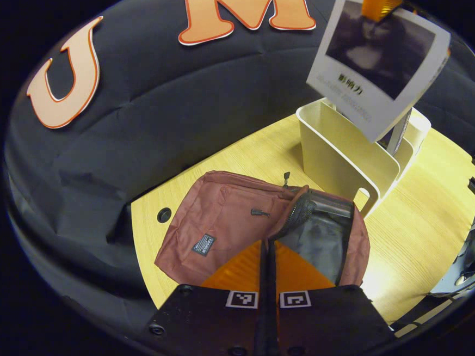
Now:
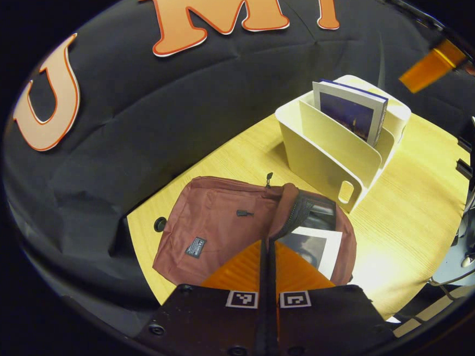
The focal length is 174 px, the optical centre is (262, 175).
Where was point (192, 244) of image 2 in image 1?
[200, 241]
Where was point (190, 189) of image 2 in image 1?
[202, 182]
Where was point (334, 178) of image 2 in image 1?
[350, 185]
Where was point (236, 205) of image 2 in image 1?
[251, 203]
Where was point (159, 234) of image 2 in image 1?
[163, 227]
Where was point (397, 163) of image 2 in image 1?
[412, 176]
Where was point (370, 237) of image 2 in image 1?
[378, 247]
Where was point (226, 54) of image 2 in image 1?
[251, 49]
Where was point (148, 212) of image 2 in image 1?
[154, 201]
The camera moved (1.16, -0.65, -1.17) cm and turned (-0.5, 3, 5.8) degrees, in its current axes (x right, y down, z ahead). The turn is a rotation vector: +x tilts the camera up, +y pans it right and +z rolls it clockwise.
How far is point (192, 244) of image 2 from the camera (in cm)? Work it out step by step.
In image 1: (200, 241)
Lens distortion: too large to triangulate
Depth ≈ 31.0 cm
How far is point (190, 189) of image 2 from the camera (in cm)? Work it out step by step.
In image 1: (202, 182)
Lens distortion: small
Without the rotation = (202, 182) rotated by (0.5, -3, -5.8) degrees = (193, 187)
Parallax in x = 193 - 190 = 3 px, too small to triangulate
Depth ≈ 37.1 cm
